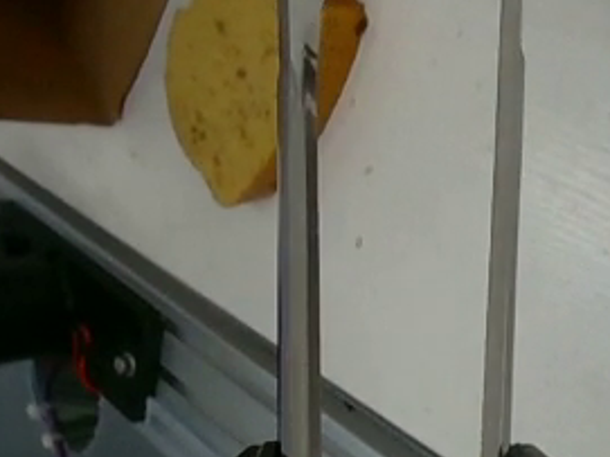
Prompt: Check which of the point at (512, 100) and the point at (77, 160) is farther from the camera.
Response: point at (77, 160)

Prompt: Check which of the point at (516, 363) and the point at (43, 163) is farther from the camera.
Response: point at (43, 163)

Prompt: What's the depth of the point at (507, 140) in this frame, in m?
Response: 0.301

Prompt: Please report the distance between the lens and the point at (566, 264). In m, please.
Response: 0.295

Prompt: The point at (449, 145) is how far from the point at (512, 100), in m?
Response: 0.036

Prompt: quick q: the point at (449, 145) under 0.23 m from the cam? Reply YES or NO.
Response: NO.

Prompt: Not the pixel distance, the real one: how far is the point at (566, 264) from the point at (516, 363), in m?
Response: 0.043

